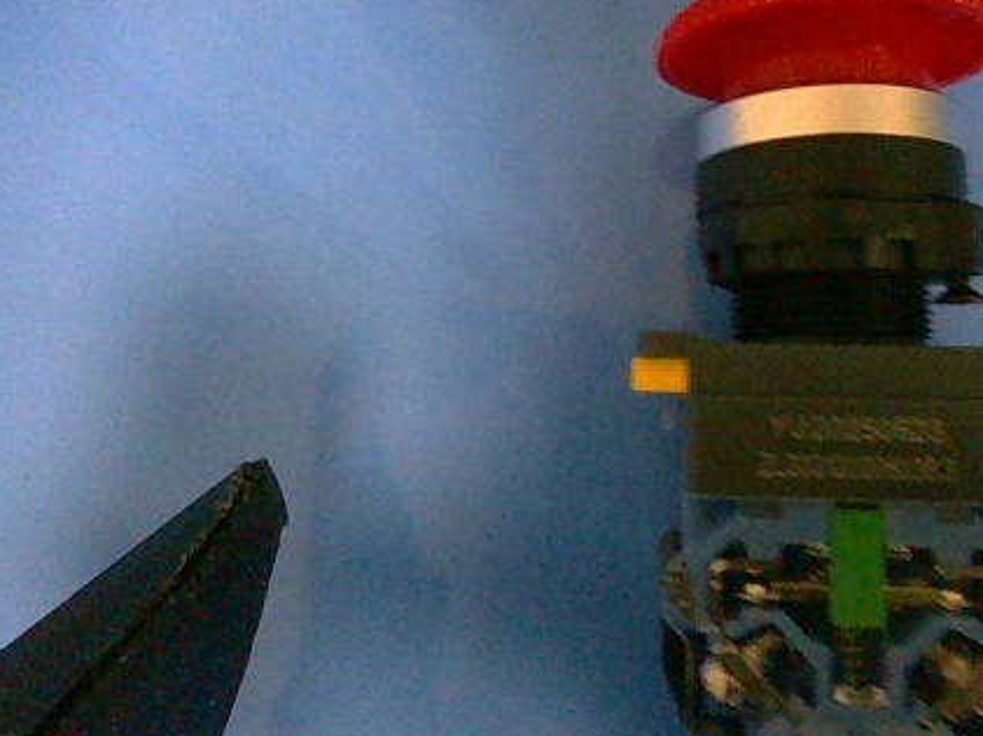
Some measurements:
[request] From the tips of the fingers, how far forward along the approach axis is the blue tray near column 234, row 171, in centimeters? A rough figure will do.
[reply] About 5 cm
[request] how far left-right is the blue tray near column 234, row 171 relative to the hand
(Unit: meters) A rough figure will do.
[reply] Left: 0.05 m
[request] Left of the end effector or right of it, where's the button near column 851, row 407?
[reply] Right
